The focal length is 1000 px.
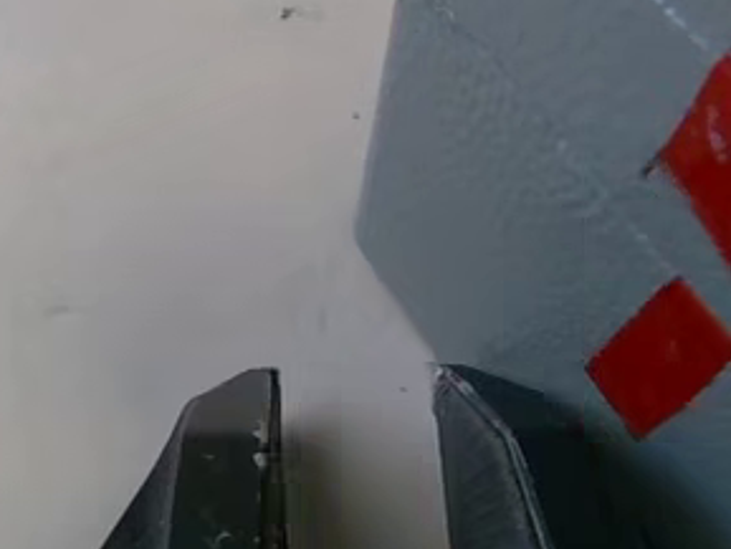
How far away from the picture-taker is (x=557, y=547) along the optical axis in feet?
0.231

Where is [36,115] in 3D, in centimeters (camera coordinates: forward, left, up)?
(11.7, 3.9, 1.9)

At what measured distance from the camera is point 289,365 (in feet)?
0.353

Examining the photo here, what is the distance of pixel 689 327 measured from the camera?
70 millimetres

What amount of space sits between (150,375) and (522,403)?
3.9cm

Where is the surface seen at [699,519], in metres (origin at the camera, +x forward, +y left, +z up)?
(0.077, -0.025, -0.019)

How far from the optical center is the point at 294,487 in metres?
0.102

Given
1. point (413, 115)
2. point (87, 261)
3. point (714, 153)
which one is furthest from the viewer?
point (87, 261)

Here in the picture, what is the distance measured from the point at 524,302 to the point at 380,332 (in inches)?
1.13

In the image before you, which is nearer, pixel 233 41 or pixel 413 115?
pixel 413 115

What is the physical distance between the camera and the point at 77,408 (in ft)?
0.326

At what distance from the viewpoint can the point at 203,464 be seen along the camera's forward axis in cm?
7.6

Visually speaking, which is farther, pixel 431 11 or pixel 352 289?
pixel 352 289

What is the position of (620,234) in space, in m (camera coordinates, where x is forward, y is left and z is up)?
(0.070, -0.017, 0.003)

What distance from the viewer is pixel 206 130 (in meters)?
0.121

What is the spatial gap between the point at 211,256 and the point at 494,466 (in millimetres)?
45

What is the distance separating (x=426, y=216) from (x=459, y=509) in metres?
0.027

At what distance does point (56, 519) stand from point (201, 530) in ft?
0.104

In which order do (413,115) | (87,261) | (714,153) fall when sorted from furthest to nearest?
(87,261) > (413,115) > (714,153)

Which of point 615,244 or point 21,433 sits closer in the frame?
point 615,244

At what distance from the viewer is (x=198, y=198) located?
0.116m

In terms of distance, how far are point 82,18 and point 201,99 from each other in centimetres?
2.0

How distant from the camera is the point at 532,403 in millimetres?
89
